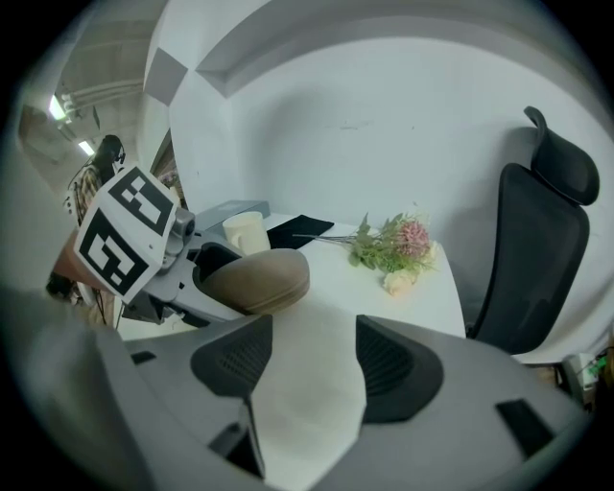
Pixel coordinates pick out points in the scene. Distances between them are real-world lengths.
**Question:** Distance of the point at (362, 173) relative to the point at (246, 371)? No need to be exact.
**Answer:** They're about 48 centimeters apart.

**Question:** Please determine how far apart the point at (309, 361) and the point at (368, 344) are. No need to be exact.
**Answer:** They're about 11 centimeters apart.

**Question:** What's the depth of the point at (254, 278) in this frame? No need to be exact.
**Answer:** About 15 centimeters from the camera.

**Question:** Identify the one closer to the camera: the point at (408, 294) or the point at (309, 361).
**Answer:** It's the point at (309, 361).

